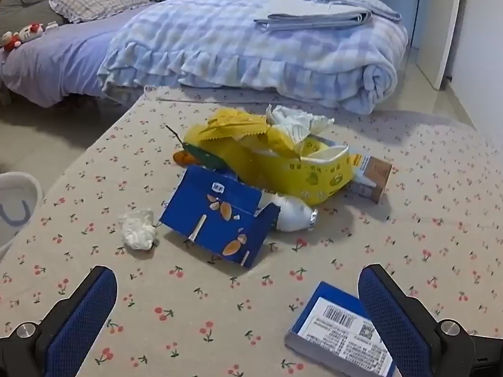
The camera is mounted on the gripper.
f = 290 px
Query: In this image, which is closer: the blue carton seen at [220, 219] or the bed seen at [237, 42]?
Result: the blue carton
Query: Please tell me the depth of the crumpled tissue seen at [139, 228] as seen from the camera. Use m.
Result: 0.278m
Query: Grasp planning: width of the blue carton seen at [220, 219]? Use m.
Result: 0.071m
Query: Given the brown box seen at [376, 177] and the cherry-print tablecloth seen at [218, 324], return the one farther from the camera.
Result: the brown box
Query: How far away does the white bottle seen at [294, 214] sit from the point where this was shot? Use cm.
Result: 28.3cm
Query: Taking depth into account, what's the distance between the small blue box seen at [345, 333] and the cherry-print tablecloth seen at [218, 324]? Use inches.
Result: 4.1in
